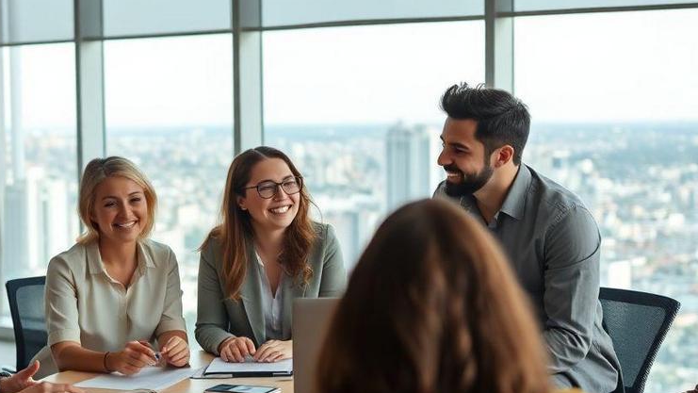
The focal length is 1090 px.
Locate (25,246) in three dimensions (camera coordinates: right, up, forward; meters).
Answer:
(-2.13, -0.33, 7.09)

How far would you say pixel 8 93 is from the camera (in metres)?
7.05

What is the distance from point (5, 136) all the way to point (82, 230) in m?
1.05

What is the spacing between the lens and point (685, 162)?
493 cm

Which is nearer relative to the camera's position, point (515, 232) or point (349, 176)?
point (515, 232)

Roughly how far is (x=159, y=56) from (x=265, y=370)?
141 inches

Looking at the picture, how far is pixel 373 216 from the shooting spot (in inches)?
230

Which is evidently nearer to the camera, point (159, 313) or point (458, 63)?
point (159, 313)

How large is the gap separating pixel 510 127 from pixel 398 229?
2172 millimetres

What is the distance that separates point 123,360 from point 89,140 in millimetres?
3707

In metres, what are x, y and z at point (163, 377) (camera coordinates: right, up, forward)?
(-0.53, -0.51, 3.07)

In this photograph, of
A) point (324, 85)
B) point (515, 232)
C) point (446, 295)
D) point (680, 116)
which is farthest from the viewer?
point (324, 85)

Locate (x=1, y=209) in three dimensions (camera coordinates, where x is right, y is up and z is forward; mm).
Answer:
(-2317, -88, 7143)

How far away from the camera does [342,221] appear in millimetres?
5860

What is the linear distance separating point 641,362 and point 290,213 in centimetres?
120

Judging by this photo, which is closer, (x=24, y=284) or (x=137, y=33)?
(x=24, y=284)

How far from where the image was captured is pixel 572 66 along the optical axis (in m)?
5.09

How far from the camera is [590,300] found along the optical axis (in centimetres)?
321

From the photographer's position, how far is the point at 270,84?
595 centimetres

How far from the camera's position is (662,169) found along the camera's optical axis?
4.99 metres

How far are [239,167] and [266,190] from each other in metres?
0.16

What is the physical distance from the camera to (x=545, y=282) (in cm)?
329

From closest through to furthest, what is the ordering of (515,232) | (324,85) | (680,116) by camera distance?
(515,232)
(680,116)
(324,85)
